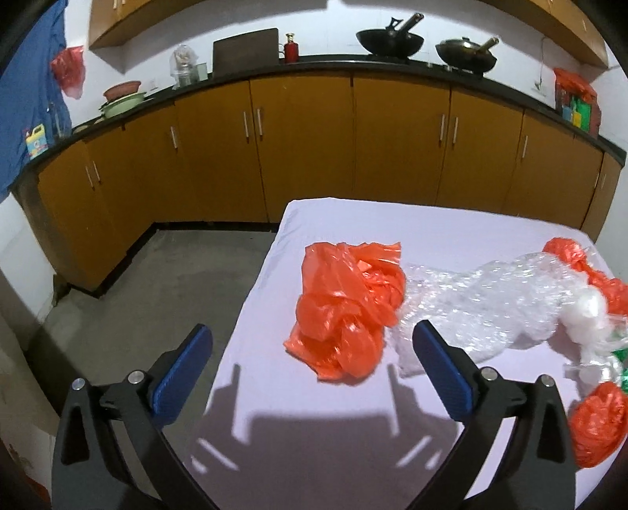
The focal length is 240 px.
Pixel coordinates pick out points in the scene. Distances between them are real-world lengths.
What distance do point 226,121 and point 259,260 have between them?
619 millimetres

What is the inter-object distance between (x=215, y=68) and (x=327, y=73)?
0.85 meters

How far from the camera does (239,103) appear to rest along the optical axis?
77.2cm

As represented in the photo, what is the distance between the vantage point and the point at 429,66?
0.69 meters

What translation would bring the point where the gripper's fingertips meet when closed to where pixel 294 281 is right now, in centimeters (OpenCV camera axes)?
(-1.8, -1.0, 9.0)

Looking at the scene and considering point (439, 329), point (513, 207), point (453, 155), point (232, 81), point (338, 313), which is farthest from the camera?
point (513, 207)

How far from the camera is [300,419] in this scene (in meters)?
0.13

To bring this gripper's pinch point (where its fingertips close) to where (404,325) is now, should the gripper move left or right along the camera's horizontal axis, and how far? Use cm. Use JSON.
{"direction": "right", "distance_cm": 6.3}

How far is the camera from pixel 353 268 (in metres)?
0.14

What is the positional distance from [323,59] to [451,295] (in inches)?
55.48

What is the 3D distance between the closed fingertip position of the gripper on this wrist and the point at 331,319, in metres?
0.01

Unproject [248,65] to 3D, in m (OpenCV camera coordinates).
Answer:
(-0.369, -1.064, 1.011)

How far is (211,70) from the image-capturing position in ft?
3.46

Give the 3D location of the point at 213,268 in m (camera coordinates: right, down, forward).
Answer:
(-0.453, 0.061, 1.028)

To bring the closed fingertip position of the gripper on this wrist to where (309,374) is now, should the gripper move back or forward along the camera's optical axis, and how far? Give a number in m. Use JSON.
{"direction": "forward", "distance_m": 0.022}

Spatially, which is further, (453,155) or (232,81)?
(453,155)

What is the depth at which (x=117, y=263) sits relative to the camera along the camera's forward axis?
3.164ft

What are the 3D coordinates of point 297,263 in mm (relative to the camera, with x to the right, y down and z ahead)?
(-17, 8, 240)

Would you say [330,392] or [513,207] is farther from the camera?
[513,207]

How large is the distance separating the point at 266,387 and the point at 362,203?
0.27m

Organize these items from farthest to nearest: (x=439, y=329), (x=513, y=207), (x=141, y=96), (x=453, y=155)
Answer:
(x=141, y=96)
(x=513, y=207)
(x=453, y=155)
(x=439, y=329)

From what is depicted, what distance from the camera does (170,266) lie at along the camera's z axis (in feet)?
3.43

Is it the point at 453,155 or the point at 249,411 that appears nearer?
the point at 249,411

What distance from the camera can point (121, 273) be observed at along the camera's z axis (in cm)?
101.7

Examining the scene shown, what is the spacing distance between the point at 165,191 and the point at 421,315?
4.296ft

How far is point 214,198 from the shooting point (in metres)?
1.07

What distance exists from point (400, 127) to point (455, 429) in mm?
919
